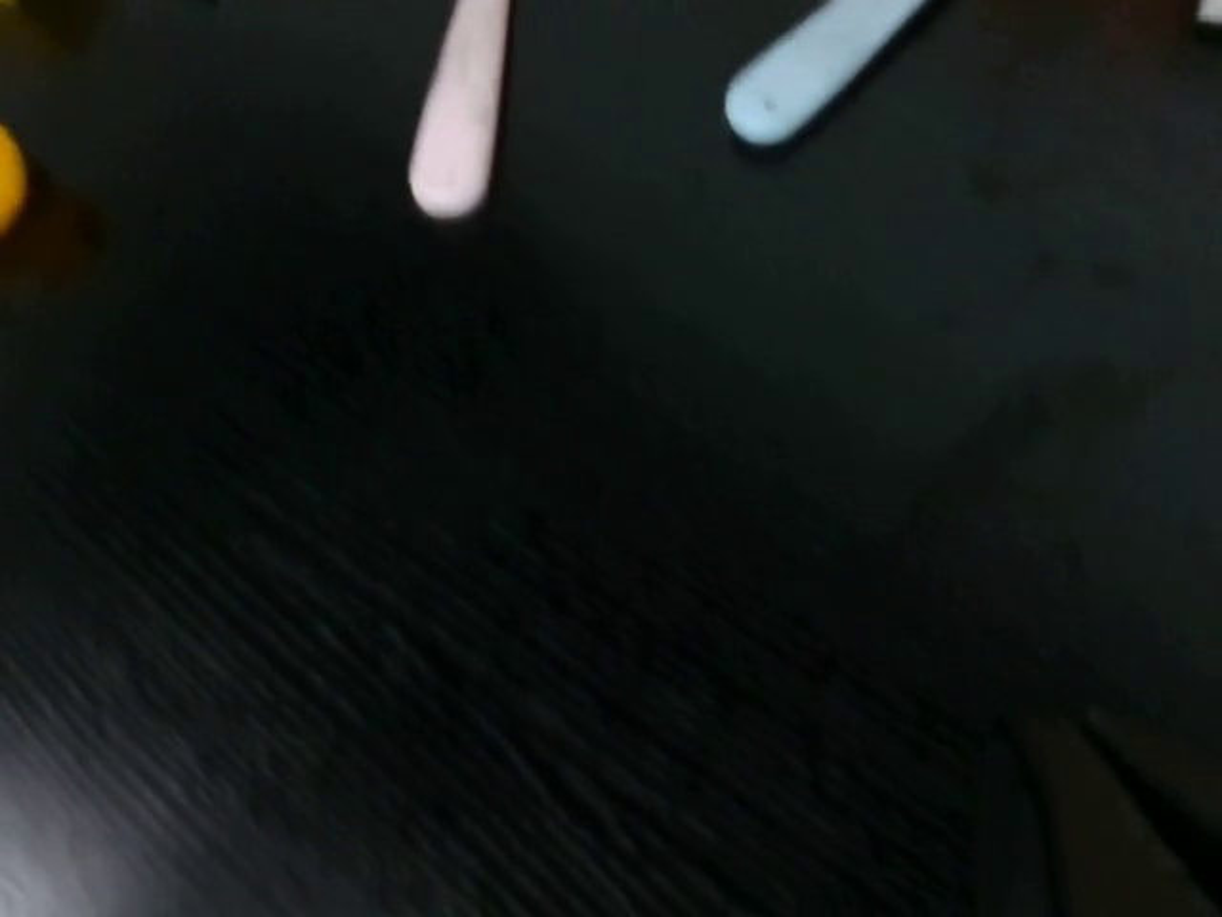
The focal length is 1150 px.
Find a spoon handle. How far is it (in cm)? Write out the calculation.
Pixel: (455, 134)
Opposite edges: (426, 102), (500, 113)
Size in the image = sqrt((500 - 426)^2 + (113 - 102)^2) = 75 px
Actual size: about 2.2 cm
Depth = focal length * actual size / size in the image = 1150 * 2.2 / 75 = 33.7 cm
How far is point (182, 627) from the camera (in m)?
0.296
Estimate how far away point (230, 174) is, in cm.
33.8
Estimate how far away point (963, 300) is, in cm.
29.6
